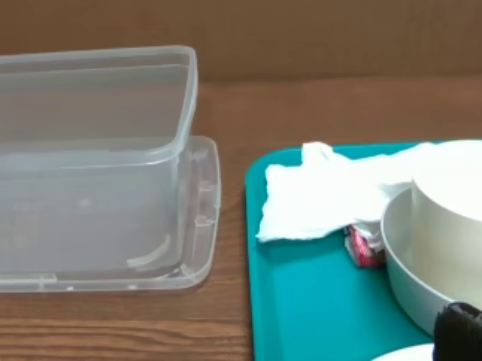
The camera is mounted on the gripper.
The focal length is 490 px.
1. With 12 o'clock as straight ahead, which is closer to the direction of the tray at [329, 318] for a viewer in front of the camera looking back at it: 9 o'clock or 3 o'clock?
9 o'clock
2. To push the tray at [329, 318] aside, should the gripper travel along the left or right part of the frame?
right
